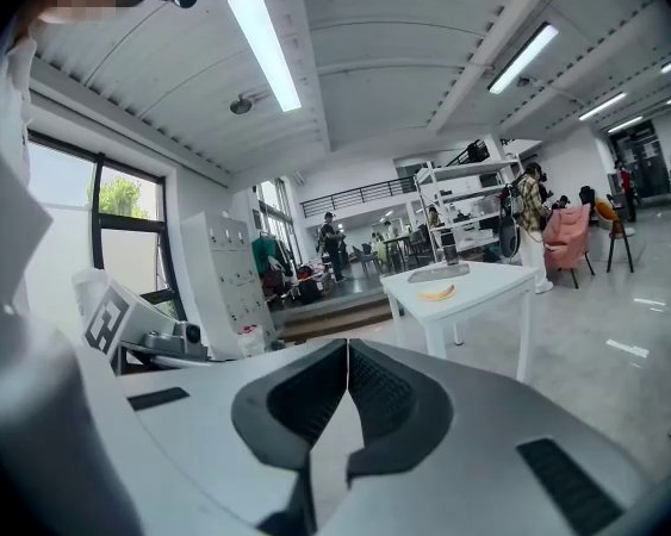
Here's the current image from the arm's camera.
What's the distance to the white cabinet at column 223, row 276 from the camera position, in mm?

1929 millimeters from the camera.

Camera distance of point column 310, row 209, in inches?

Estimated at 210.2 inches.

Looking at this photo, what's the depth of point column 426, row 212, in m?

Roughly 2.773 meters.

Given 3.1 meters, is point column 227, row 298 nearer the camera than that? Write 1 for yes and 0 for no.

1

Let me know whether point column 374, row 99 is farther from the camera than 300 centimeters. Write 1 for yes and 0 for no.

0

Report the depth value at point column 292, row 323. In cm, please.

It's about 292.7 centimeters away.

